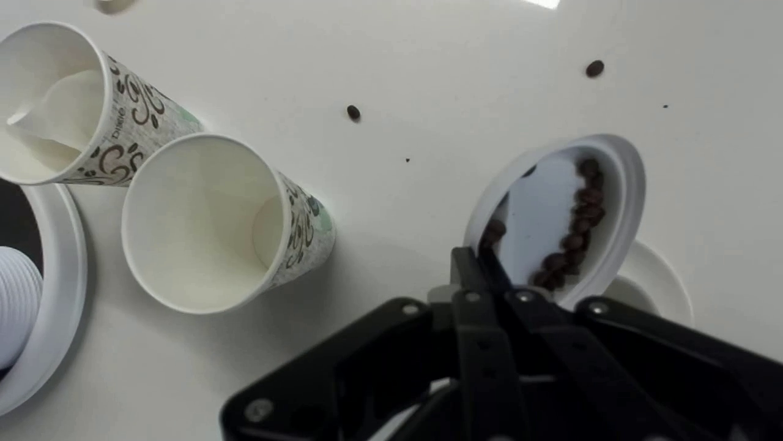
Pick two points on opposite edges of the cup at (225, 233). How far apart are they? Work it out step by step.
Physical size ≈ 8.8 cm
Endpoints: (180, 139), (256, 295)
Size in pixels = √((256 − 180)² + (295 − 139)²) = 174 px
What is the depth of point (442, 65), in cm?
31.9
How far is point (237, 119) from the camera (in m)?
0.346
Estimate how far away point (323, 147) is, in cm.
33.2
